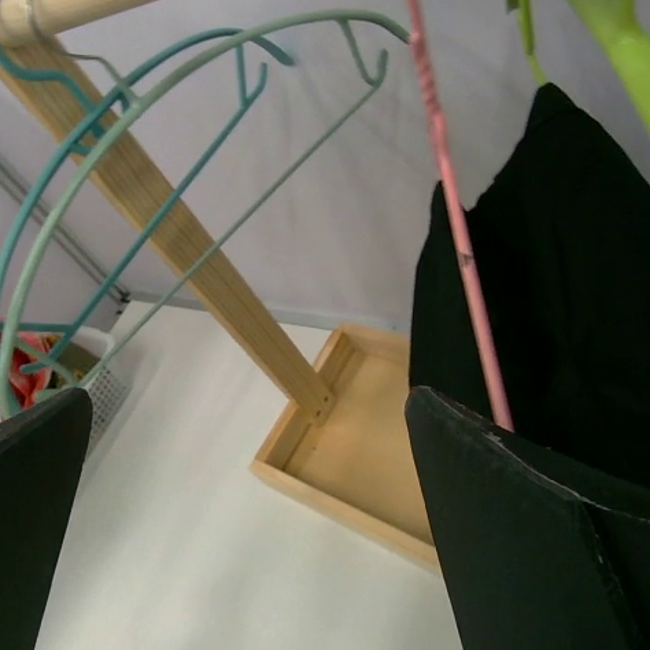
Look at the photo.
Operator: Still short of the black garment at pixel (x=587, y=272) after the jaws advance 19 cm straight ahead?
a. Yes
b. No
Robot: b
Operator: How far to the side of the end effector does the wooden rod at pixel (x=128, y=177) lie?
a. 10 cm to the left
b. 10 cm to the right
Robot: a
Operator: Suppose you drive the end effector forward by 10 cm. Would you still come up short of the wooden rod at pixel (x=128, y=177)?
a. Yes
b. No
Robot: a
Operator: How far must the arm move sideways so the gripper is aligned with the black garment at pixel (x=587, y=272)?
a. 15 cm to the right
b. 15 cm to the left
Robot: a
